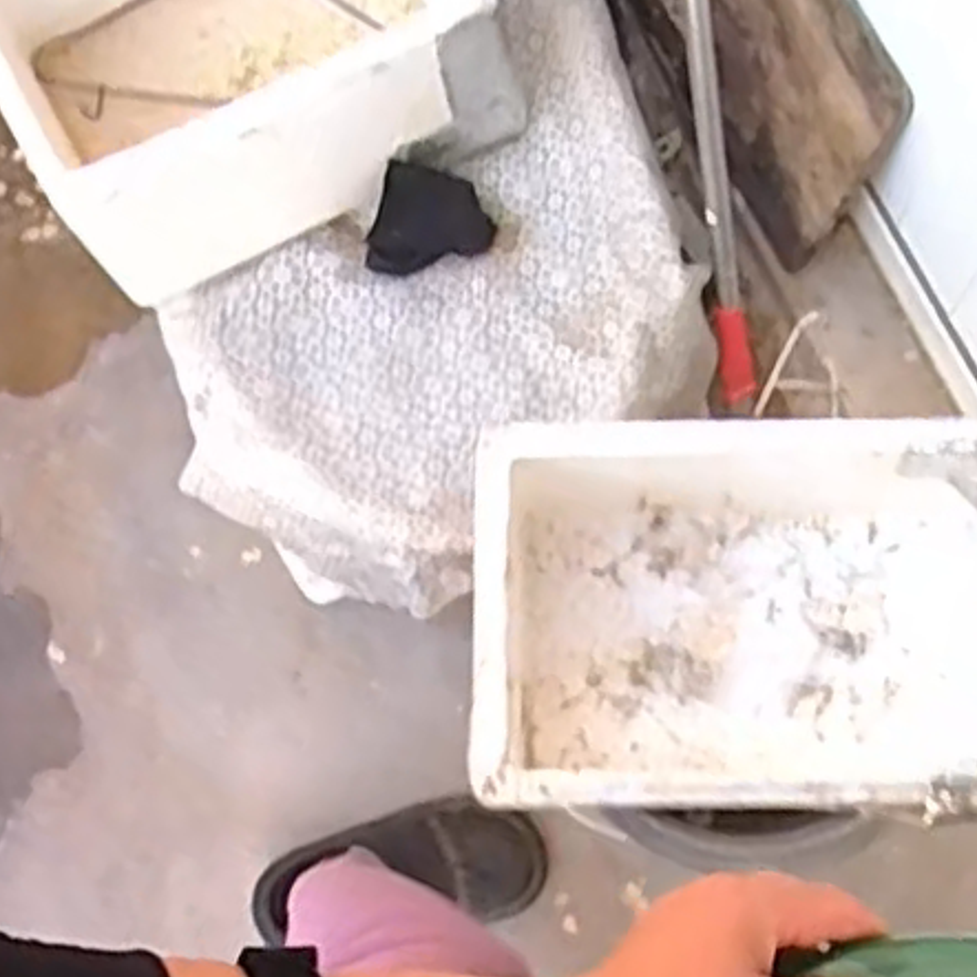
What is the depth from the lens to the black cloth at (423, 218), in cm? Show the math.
Opposite edges: (369, 229), (498, 229)
Actual span across the line of sight: about 11.9 cm
Span in the image = 498 - 369 = 129 px
Focal length: about 1250 px
Distance from the camera = focal length * actual span / span in the image = 1250 * 11.9 / 129 = 115.3 cm
